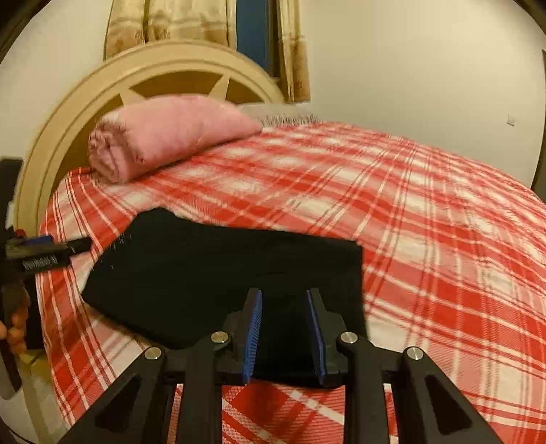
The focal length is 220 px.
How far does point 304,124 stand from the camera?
112.9cm

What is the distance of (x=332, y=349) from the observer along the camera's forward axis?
0.069 meters

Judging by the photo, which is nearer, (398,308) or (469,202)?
(398,308)

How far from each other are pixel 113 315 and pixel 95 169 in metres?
0.692

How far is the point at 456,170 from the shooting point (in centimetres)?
61.9

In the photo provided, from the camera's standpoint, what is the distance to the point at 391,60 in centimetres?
132.5

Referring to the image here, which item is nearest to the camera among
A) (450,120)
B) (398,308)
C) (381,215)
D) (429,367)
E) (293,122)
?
(429,367)

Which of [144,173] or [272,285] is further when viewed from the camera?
[144,173]

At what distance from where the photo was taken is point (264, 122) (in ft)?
3.216

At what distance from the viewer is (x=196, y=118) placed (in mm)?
602

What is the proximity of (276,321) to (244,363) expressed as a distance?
0.086 m

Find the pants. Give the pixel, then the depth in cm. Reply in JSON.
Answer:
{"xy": [225, 274], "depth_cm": 18.7}

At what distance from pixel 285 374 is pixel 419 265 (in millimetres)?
220

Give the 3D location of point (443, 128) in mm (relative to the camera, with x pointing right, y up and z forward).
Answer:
(1453, 844, 1369)

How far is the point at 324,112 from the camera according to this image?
1.722 m

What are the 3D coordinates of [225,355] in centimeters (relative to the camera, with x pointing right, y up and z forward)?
(-1.7, -4.7, 6.8)

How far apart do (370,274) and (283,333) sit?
14.1cm

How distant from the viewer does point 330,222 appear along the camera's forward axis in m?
0.319
